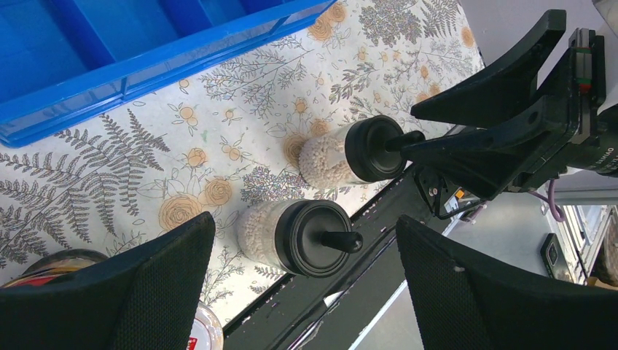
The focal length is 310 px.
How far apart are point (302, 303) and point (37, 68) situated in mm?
323

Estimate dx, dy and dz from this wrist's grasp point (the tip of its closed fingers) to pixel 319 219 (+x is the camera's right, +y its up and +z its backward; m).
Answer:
(0.009, -0.013, -0.095)

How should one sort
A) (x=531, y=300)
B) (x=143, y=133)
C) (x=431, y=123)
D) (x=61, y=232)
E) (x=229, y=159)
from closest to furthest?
(x=531, y=300)
(x=61, y=232)
(x=143, y=133)
(x=229, y=159)
(x=431, y=123)

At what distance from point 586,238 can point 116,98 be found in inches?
42.99

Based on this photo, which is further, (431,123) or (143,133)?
(431,123)

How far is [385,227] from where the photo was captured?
435mm

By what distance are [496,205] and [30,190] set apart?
679 mm

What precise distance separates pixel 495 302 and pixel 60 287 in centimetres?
9.2

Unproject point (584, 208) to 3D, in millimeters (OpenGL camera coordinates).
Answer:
(747, -83, -844)

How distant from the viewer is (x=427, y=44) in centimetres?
53.1

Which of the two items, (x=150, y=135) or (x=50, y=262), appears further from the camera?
(x=150, y=135)

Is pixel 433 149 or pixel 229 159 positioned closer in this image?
pixel 433 149

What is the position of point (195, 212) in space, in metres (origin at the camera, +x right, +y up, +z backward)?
(-0.110, -0.033, -0.299)

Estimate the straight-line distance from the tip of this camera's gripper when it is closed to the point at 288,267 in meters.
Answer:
0.10

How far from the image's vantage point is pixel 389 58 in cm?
47.3

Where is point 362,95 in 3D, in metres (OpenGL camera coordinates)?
(0.072, 0.116, -0.435)

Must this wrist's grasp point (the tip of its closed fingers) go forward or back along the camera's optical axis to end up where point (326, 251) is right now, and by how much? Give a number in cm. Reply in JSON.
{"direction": "forward", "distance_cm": 9.5}

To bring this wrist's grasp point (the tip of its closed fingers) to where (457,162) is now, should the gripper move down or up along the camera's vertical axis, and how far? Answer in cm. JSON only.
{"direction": "up", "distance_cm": 3.1}

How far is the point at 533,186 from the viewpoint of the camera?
228 millimetres

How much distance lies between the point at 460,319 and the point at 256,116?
0.973ft

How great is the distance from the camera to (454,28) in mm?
582

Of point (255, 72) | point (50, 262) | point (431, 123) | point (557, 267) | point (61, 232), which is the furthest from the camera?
point (557, 267)

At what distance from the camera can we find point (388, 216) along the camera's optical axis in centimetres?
43.9

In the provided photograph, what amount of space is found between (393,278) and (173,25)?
0.40 metres

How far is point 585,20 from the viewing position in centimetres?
55.8

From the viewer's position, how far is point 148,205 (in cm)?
27.7

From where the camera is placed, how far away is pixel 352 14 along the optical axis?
1.439ft
